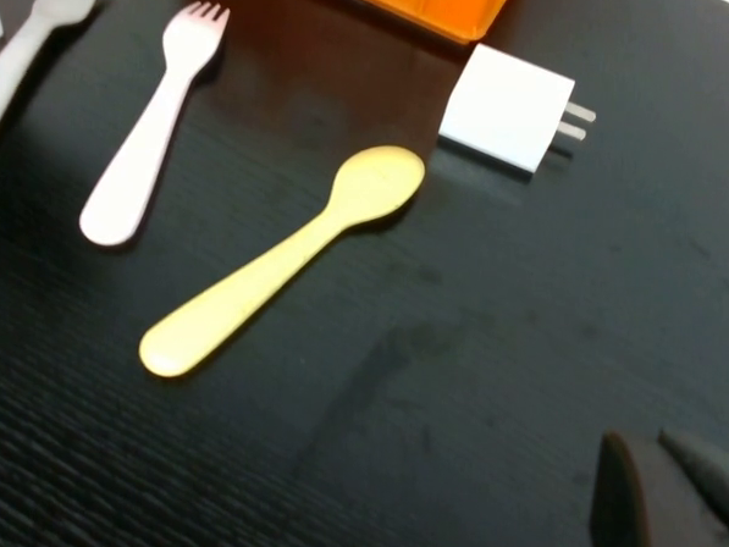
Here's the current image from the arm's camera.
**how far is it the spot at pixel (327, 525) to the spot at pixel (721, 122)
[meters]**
0.306

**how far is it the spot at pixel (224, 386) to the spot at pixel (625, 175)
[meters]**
0.227

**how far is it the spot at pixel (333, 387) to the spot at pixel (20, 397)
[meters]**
0.114

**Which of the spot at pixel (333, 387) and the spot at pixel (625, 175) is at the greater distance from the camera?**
spot at pixel (625, 175)

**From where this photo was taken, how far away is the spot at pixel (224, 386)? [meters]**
0.282

